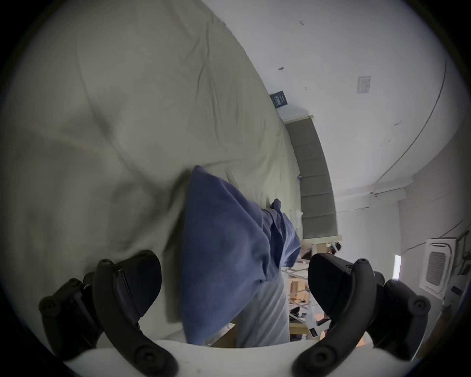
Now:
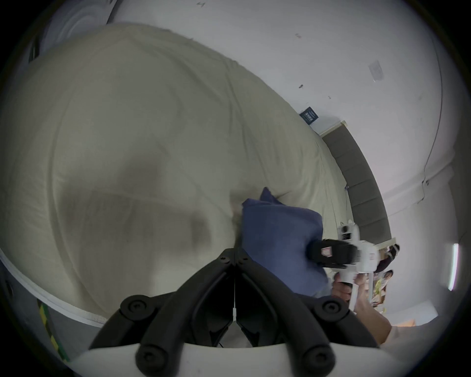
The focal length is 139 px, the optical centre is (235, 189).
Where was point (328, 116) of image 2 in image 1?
[297, 106]
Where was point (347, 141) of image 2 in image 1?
[310, 134]
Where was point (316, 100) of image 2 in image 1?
[291, 87]
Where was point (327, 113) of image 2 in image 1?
[297, 104]
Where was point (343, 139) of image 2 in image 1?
[306, 131]
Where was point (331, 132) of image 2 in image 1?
[296, 122]
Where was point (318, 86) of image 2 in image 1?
[297, 74]
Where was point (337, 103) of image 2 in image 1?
[311, 96]
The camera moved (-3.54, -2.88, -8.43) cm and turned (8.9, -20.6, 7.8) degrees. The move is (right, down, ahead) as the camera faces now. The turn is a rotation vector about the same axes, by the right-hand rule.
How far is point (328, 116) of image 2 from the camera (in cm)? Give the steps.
Same point in image 1: (297, 106)
Lens distortion: too large to triangulate
Depth by eye ≈ 105.9 cm
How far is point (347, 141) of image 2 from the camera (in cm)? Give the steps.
Same point in image 1: (310, 134)
Lens distortion: too large to triangulate
Depth by eye ≈ 98.7 cm
